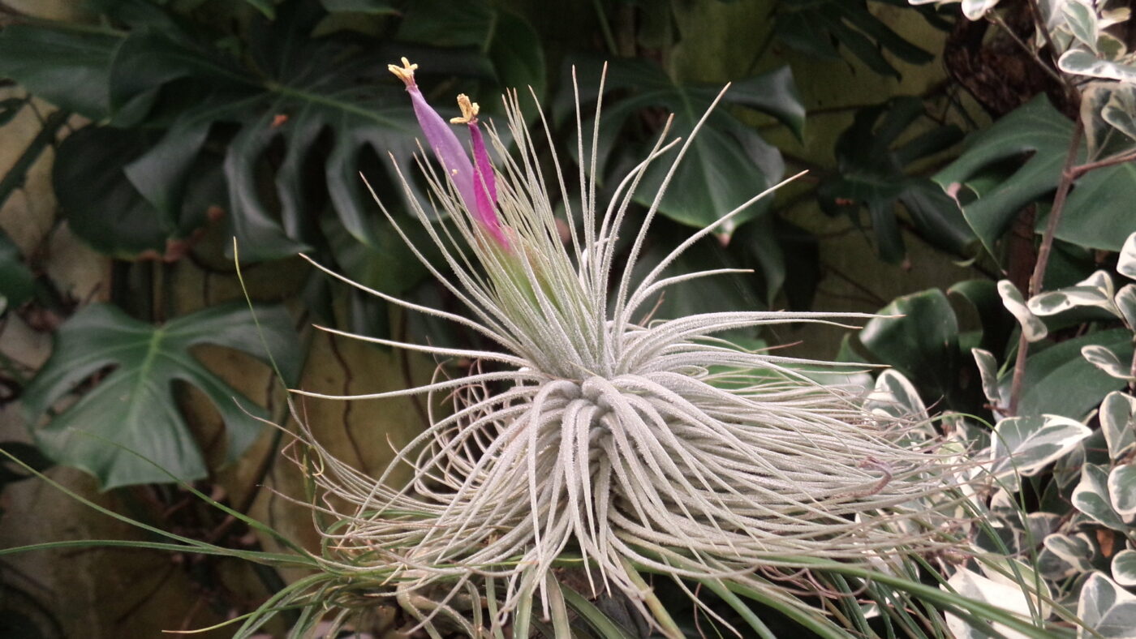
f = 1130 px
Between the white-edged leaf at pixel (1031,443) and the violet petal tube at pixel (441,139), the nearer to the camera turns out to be the violet petal tube.
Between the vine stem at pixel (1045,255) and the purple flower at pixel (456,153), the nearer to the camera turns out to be the purple flower.
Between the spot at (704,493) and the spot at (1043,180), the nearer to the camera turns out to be the spot at (704,493).
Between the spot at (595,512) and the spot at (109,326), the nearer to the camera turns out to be the spot at (595,512).
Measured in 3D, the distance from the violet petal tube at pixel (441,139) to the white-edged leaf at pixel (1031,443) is 217 millimetres.
